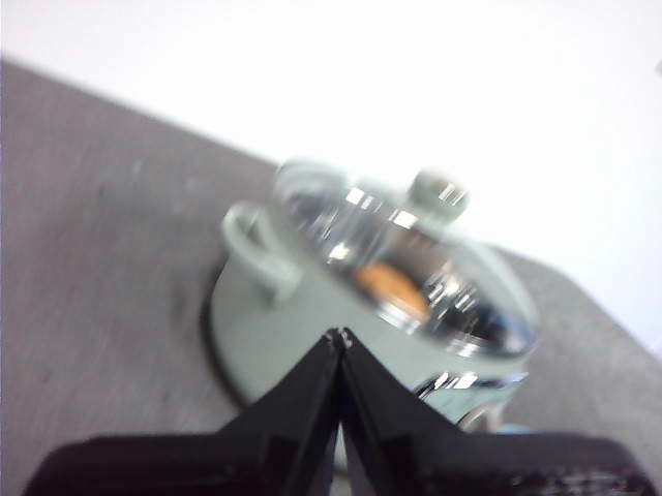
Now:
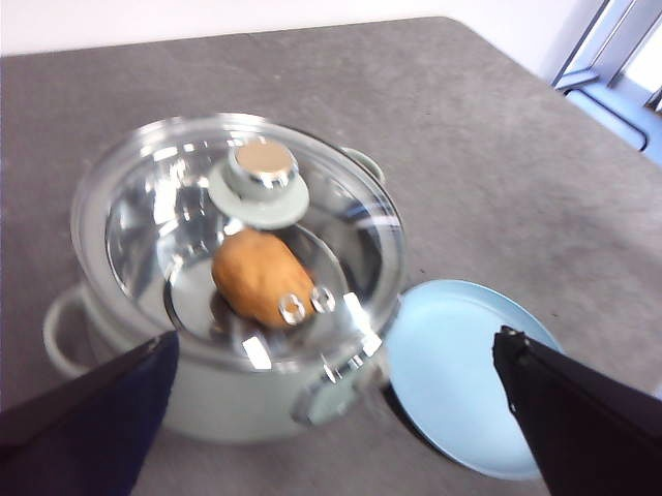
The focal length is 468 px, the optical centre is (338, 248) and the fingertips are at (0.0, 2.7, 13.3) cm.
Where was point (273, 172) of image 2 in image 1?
[453, 186]
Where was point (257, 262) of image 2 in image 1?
[392, 283]
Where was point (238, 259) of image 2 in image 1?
[377, 275]
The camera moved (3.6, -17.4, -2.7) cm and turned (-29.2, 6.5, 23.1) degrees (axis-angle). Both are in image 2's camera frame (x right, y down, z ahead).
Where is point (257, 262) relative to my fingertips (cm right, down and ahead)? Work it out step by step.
Match in image 1: (392, 283)
Lens distortion: small
Without the rotation = (392, 283) rotated by (29.2, -6.5, -23.1) degrees = (300, 22)
Parallax in y = 22 - 262 = -240 px
Pixels from centre = 22 - 248 = -226 px
Depth = (focal length * move down - pixels from centre * move ahead) / parallax = (468 * (-17.4) - (-226) * (-2.7)) / (-240) = (-8143.2 - 610.2) / (-240) = -8753.4 / (-240) = 36.5 cm
Right of the camera = (x - centre x) * depth / focal length = (257 - 338) * 36.5 / 468 = -6.3 cm
Down from the camera = (y - centre y) * depth / focal length = (262 - 248) * 36.5 / 468 = 1.1 cm
From the fingertips = (right, down, depth) - fingertips = (-6.3, 1.1, 36.5) - (0.0, 2.7, 13.3) = (-6.3, -1.6, 23.2) cm
Between the fingers? no
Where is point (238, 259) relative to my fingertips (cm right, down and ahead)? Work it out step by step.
Match in image 1: (377, 275)
Lens distortion: small
Without the rotation = (377, 275) rotated by (29.2, -6.5, -23.1) degrees = (282, 19)
Parallax in y = 19 - 259 = -240 px
Pixels from centre = 19 - 248 = -229 px
Depth = (focal length * move down - pixels from centre * move ahead) / parallax = (468 * (-17.4) - (-229) * (-2.7)) / (-240) = (-8143.2 - 618.3) / (-240) = -8761.5 / (-240) = 36.5 cm
Right of the camera = (x - centre x) * depth / focal length = (238 - 338) * 36.5 / 468 = -7.8 cm
Down from the camera = (y - centre y) * depth / focal length = (259 - 248) * 36.5 / 468 = 0.9 cm
From the fingertips = (right, down, depth) - fingertips = (-7.8, 0.9, 36.5) - (0.0, 2.7, 13.3) = (-7.8, -1.8, 23.2) cm
Between the fingers? no
